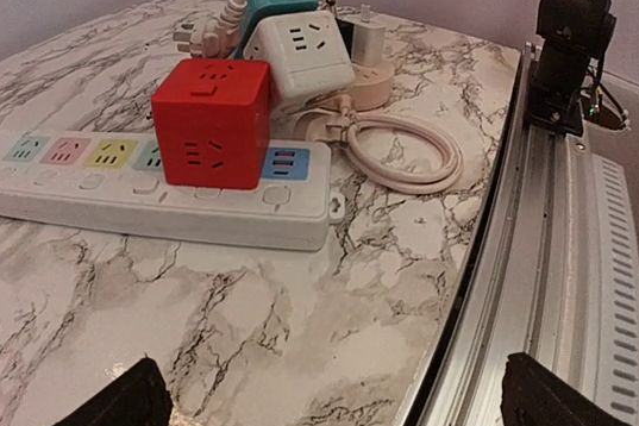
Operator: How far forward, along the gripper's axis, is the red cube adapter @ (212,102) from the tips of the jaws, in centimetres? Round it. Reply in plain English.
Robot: Looking down the gripper's axis, the fingertips are behind the red cube adapter @ (212,102) by 14 centimetres.
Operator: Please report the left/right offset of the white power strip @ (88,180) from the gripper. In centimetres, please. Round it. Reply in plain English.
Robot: Laterally, the white power strip @ (88,180) lies away from the gripper tips by 16 centimetres to the left.
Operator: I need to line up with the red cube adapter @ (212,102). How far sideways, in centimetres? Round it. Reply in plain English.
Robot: The sideways correction needed to align the end effector with the red cube adapter @ (212,102) is 6 centimetres to the left.
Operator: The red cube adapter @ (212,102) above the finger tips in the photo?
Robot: Yes.
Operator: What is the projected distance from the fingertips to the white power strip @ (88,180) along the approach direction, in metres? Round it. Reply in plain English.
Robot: In the gripper's forward direction, the gap from the tips to the white power strip @ (88,180) measures 0.15 metres.
